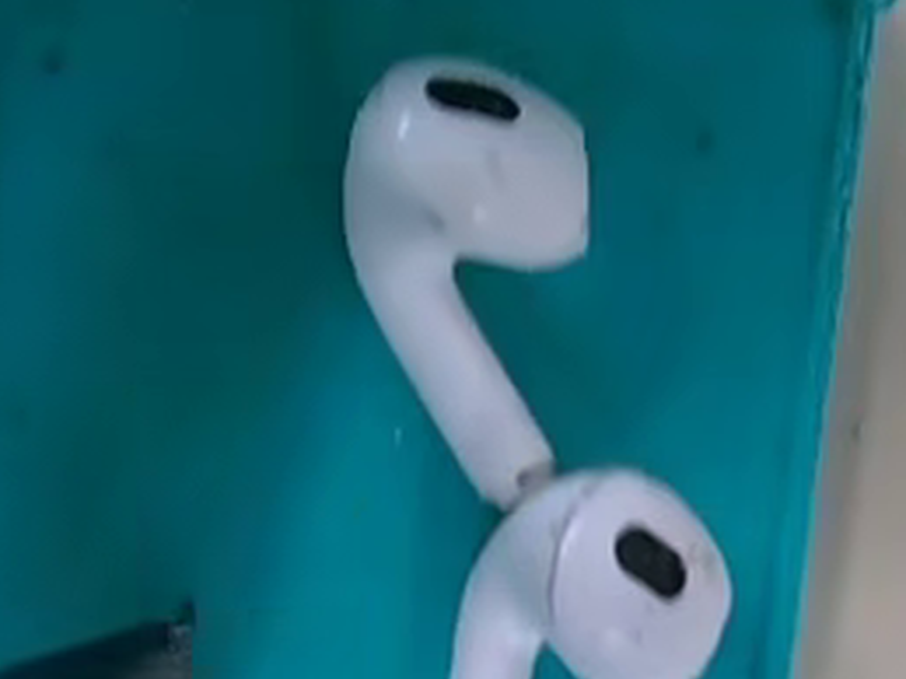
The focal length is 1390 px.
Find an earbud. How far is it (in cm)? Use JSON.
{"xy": [463, 169], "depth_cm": 10.5}
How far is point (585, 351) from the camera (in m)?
0.117
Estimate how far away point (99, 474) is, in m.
0.115
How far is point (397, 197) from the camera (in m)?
0.107
